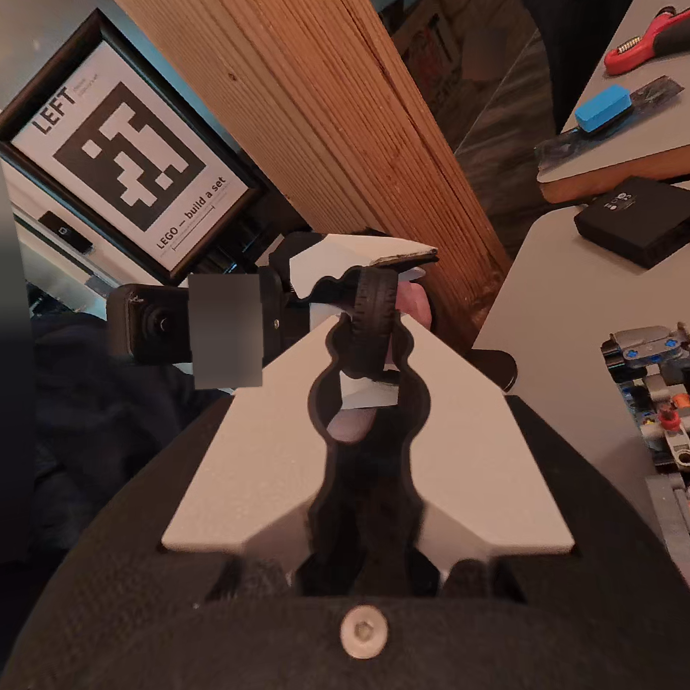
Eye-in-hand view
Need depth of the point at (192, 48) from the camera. Around 47.5 cm
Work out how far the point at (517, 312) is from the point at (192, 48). Around 46.9 cm
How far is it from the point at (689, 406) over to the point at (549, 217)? Around 36.8 cm
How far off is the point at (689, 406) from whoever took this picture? Around 17.8 cm
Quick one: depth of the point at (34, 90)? Around 60.1 cm
